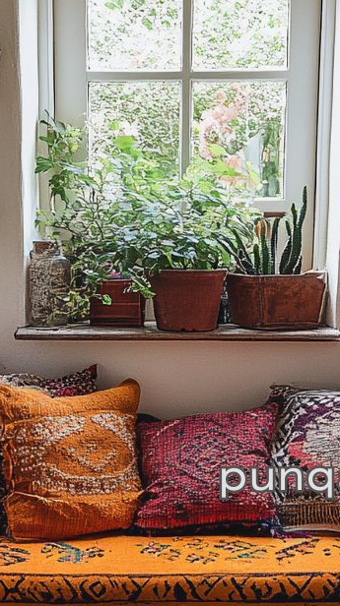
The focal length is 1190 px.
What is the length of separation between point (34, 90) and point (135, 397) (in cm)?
94

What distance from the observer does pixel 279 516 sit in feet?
9.76

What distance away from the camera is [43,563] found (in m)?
2.70

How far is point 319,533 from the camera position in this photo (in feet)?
9.59

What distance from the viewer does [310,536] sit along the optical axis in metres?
2.91

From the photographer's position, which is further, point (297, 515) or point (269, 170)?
point (269, 170)

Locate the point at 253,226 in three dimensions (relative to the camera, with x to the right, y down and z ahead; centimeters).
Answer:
(24, -22, 343)

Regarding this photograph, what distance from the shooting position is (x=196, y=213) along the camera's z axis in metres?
3.31

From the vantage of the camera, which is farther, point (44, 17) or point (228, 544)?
point (44, 17)

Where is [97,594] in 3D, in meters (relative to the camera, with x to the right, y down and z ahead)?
(-0.16, 0.65, 2.61)

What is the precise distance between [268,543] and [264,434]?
1.09 feet

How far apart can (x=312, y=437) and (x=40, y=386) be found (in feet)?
2.40

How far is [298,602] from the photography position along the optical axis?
263cm

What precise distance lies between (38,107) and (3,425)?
1.02 meters

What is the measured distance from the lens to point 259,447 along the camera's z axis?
3.03 meters

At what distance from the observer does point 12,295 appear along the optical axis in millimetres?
3276

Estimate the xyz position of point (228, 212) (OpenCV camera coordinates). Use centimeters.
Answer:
(16, -25, 334)

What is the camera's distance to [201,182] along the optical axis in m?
3.42

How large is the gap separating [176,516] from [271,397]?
504mm

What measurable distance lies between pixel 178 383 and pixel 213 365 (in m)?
0.11

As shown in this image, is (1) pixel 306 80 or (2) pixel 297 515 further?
(1) pixel 306 80
